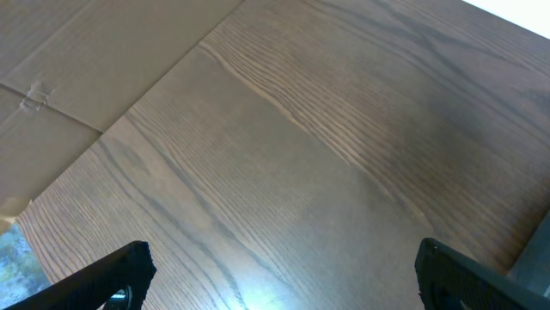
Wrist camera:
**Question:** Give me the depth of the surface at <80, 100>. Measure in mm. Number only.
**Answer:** 457

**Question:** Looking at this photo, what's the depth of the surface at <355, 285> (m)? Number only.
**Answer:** 0.363

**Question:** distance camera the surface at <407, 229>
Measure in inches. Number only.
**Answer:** 14.7

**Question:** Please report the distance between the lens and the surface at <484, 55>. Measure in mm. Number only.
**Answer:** 433

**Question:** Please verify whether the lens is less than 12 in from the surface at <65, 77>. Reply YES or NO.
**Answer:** NO.

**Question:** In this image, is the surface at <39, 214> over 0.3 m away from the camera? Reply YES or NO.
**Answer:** YES.

